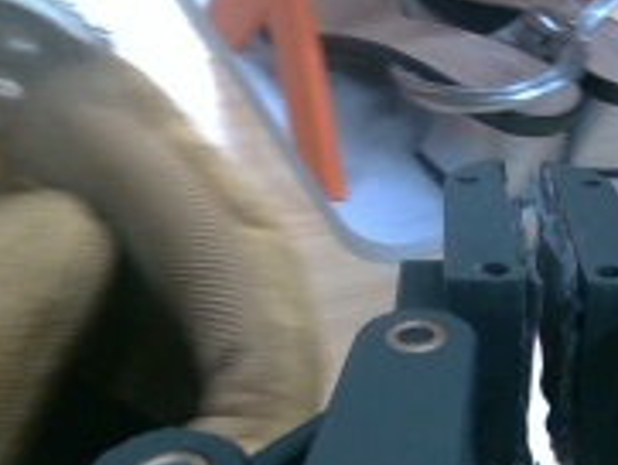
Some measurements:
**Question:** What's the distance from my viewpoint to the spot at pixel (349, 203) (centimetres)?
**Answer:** 31.0cm

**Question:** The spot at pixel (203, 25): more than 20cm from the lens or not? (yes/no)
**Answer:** yes

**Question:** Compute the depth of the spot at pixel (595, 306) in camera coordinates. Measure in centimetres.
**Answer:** 7.9cm

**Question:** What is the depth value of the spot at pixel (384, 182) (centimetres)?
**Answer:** 32.2cm

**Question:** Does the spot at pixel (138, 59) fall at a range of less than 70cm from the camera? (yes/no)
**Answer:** yes

